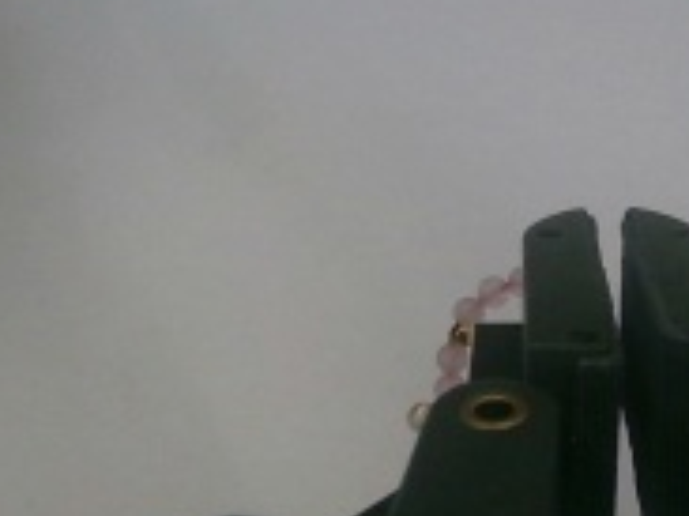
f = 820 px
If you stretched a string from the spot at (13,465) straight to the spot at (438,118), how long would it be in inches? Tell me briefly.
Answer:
approx 6.4 inches
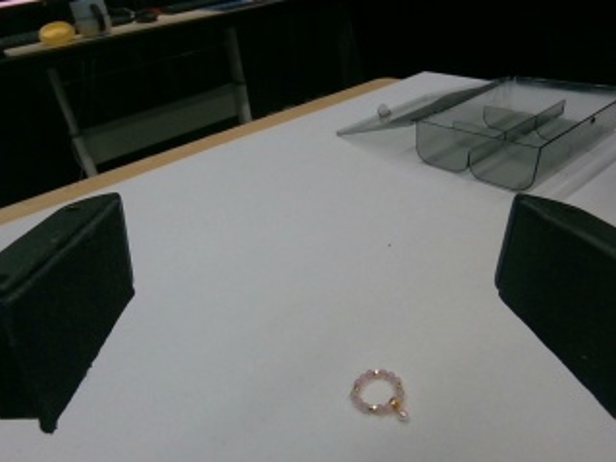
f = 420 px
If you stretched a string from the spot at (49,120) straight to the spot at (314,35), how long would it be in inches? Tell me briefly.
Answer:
approx 52.0 inches
